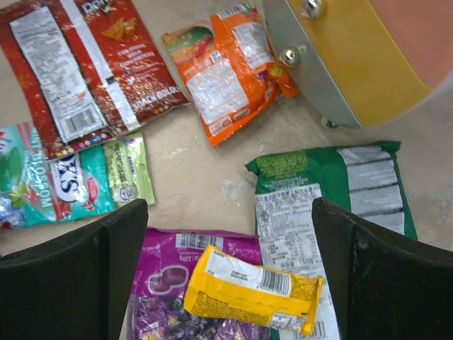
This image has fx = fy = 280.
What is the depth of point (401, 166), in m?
0.353
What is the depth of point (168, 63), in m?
0.366
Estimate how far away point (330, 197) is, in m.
0.309
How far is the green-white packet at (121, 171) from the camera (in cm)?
32.3
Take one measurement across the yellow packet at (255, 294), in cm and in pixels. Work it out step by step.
Real size ≈ 12.8 cm
Edges: (191, 277), (316, 312)
Apparent size = √((316 - 191)² + (312 - 277)²) = 130 px
